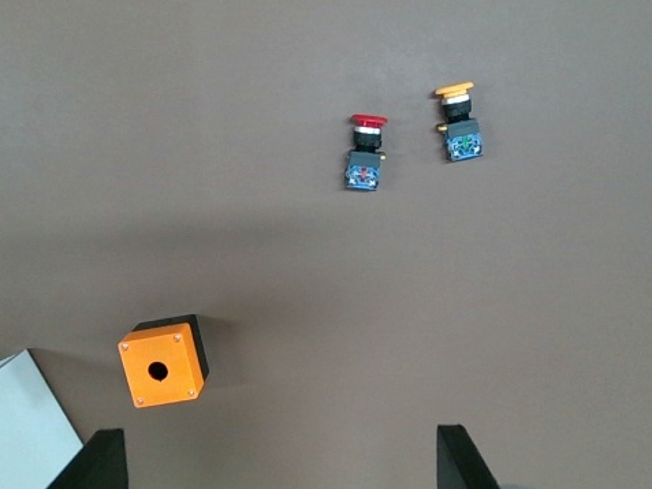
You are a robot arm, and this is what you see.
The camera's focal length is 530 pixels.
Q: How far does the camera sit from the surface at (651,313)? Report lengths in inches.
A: Somewhere near 24.2 inches.
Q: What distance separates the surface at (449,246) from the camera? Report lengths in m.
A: Somewhere near 0.599 meters.
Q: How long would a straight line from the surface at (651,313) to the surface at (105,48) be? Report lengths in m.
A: Approximately 0.678 meters.
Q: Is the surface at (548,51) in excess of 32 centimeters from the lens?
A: yes
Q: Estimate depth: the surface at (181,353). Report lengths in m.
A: 0.560 meters.
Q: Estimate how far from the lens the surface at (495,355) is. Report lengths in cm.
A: 62.5 centimeters.
